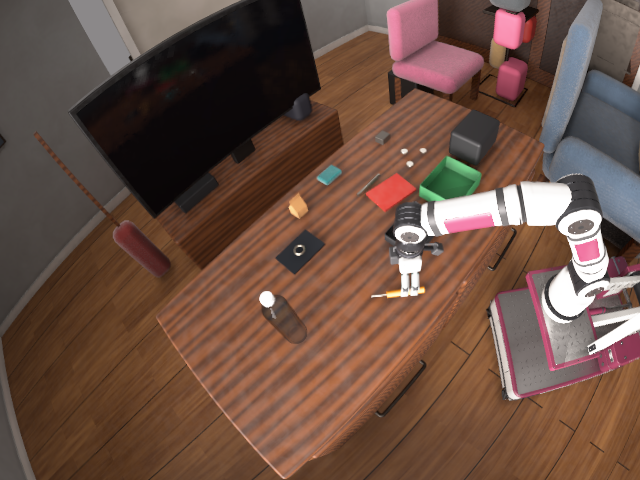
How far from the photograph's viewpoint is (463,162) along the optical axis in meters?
1.205

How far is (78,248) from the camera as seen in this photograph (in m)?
2.560

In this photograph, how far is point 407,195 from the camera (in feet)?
3.789

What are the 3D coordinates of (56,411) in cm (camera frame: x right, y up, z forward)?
(-202.2, -131.6, 166.6)

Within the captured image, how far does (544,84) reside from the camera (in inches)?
103.04

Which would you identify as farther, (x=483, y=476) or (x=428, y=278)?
(x=483, y=476)

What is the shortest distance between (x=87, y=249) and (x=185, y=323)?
227.5 cm

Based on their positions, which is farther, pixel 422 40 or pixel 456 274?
pixel 422 40

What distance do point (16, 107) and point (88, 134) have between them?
1.457 metres

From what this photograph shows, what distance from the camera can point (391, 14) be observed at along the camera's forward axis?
1950 mm

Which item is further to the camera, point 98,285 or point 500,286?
point 98,285

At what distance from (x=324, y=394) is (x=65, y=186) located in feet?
9.308

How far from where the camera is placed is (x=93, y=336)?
1.985m

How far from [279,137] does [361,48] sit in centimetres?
237.9

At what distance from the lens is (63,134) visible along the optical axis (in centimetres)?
202.5

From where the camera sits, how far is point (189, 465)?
1.410 meters

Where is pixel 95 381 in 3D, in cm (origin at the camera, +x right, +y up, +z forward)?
(-159.6, -100.6, 177.6)

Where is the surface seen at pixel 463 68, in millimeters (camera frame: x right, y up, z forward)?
(1130, 1350, 2145)

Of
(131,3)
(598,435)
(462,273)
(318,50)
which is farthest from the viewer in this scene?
(318,50)

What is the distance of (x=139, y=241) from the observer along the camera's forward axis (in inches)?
72.56

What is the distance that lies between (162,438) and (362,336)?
1.504 meters

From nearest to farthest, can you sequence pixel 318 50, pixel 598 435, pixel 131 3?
pixel 598 435 → pixel 131 3 → pixel 318 50

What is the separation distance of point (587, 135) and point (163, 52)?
7.905 ft
